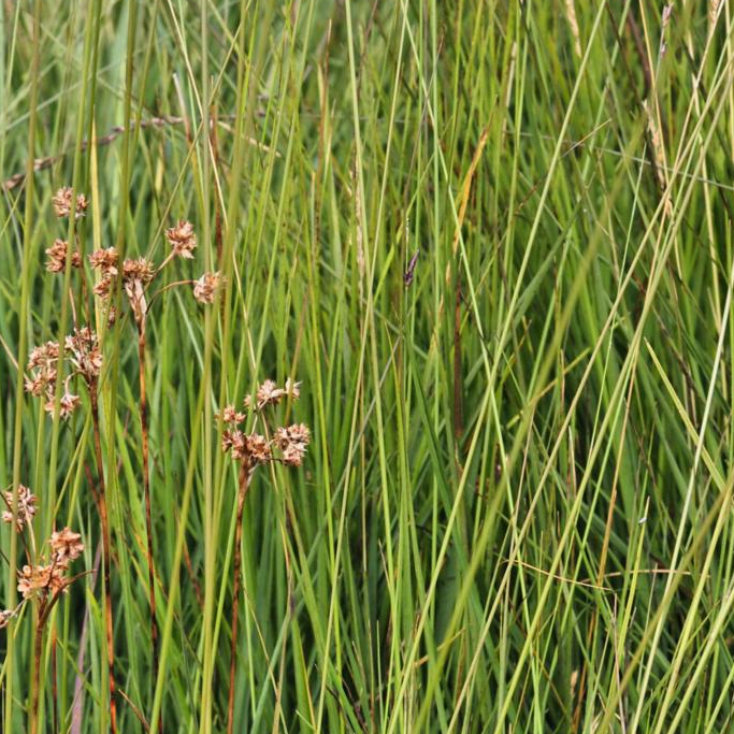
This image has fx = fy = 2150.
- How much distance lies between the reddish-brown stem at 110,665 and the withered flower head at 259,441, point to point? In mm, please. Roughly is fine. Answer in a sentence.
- I get 95 mm.
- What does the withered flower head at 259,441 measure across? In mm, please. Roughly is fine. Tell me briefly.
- Something like 34 mm.
